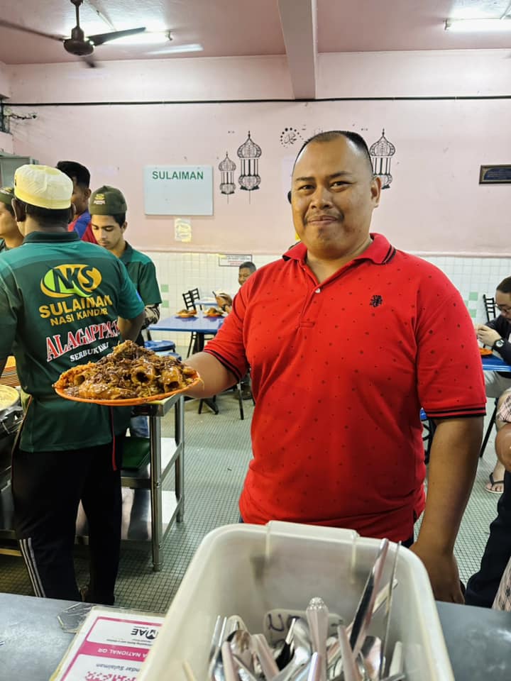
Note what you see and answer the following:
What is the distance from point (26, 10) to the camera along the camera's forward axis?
4.71m

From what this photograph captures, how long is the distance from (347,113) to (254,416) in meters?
5.78

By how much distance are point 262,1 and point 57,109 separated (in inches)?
138

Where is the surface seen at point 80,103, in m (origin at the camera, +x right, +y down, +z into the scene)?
(-2.49, -3.38, 6.28)

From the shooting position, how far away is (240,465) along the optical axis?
3.26m

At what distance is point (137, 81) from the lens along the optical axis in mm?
6109

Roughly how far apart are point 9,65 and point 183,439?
260 inches

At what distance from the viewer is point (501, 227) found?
5840mm

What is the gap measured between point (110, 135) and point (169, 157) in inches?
36.2

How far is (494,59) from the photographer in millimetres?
5520

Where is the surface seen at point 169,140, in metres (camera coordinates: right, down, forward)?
(-1.21, -2.81, 6.18)

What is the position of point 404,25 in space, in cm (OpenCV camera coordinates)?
(166, -353, 493)

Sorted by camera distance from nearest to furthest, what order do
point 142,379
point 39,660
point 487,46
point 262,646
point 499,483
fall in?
point 262,646 < point 39,660 < point 142,379 < point 499,483 < point 487,46

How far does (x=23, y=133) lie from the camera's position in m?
6.44

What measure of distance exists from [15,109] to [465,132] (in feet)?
20.6

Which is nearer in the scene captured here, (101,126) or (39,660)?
(39,660)

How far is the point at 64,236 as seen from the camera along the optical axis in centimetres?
162

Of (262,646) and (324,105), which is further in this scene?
(324,105)

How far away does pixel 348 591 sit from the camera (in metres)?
0.64

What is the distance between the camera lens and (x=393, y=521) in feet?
3.49

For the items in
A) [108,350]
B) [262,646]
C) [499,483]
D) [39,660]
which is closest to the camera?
[262,646]

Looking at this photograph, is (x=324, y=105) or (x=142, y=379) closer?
(x=142, y=379)

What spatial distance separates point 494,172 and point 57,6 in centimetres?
546
